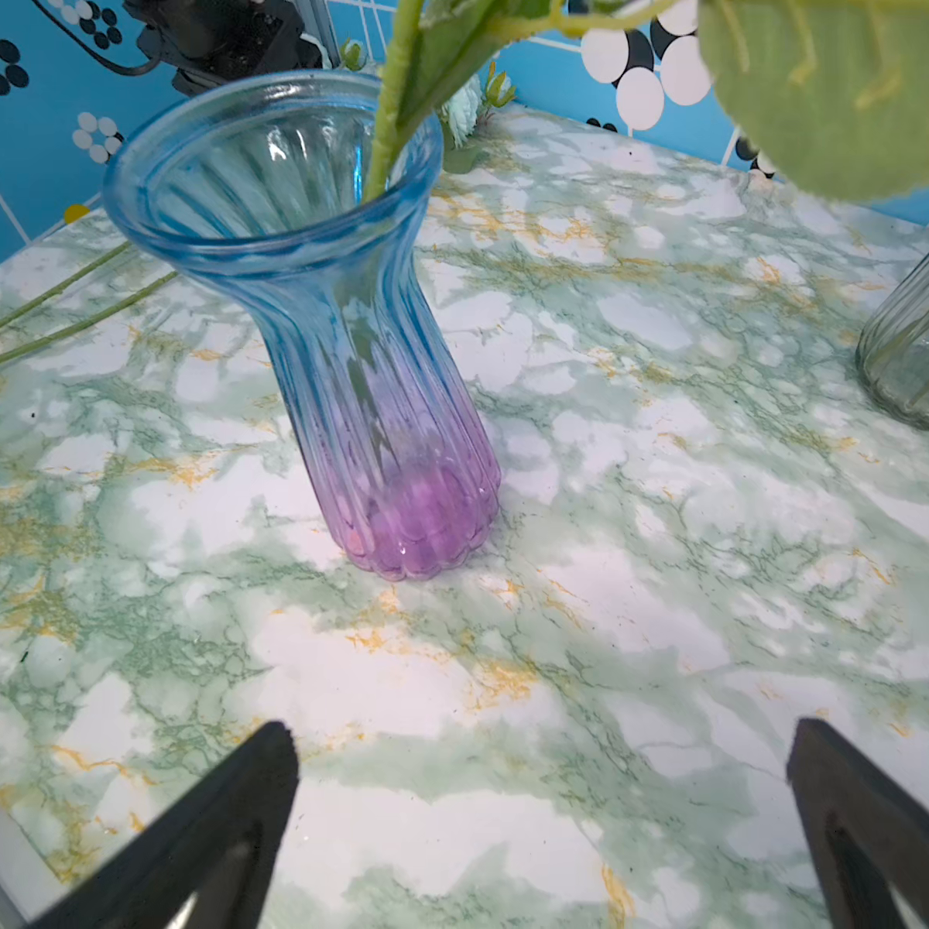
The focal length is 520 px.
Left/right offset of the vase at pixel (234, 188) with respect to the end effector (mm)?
left 110 mm

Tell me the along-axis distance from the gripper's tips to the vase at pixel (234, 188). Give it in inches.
5.8 in

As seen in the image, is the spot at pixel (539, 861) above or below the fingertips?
below

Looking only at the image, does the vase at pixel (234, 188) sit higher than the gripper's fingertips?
yes

